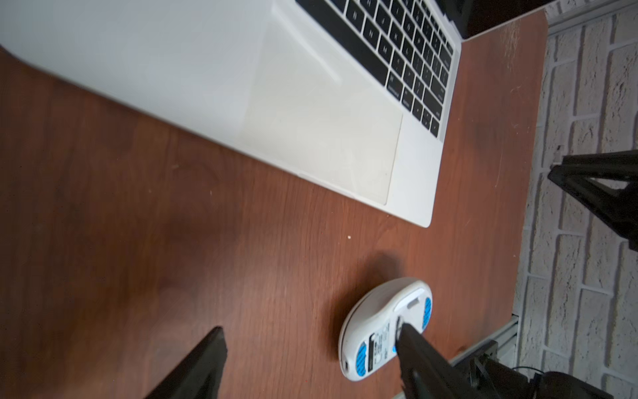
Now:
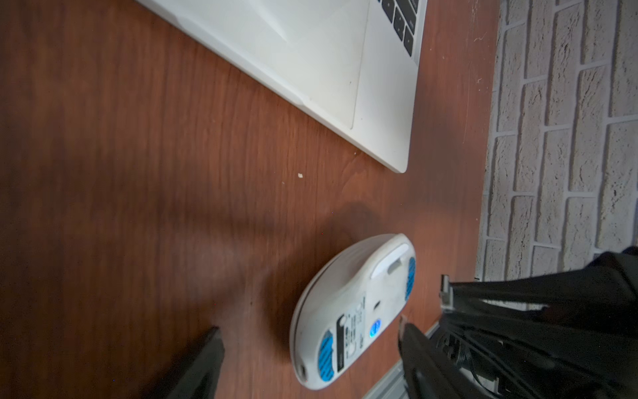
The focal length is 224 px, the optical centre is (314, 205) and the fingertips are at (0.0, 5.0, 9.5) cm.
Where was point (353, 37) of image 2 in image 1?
[389, 144]
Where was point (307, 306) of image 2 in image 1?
[350, 324]
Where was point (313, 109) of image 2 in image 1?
[360, 199]
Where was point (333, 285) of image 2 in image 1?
[368, 312]
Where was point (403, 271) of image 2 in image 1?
[420, 307]
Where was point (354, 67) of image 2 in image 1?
[389, 163]
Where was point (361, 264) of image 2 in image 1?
[387, 300]
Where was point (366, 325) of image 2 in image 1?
[390, 343]
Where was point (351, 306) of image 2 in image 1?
[379, 328]
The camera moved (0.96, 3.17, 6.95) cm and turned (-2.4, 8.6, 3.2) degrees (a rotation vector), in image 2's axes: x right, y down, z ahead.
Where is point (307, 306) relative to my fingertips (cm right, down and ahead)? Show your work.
Match in image 1: (350, 324)
Lens distortion: small
Corrected for the turn = (350, 324) rotated by (2.4, -8.6, -3.2) degrees = (322, 309)
Disparity in x = 322 − 307 = 15 px
Pixels from centre = 322 − 314 = 8 px
Depth = (focal length × move right − pixels from centre × move ahead) / disparity = (224 × 0.96 − 8 × 6.95) / 15 = (215.04 − 55.6) / 15 = 159.44 / 15 = 10.6 cm
Right of the camera ≈ -0.3 cm
Down from the camera ≈ 4.5 cm
Offset = (right, down, depth) − fingertips = (-0.3, 4.5, 10.6) − (0.0, 5.0, 9.5) = (-0.3, -0.5, 1.1) cm
Would closing now pinch that exact spot? maybe
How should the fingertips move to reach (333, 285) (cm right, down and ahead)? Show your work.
Match in image 1: (368, 312)
Lens distortion: small, but non-square pixels can throw off triangulation
Estimated depth ≈ 11.7 cm
Right of the camera ≈ 1.0 cm
Down from the camera ≈ 3.9 cm
Offset = (right, down, depth) − fingertips = (1.0, 3.9, 11.7) − (0.0, 5.0, 9.5) = (1.0, -1.1, 2.2) cm
Would closing now pinch that exact spot? no
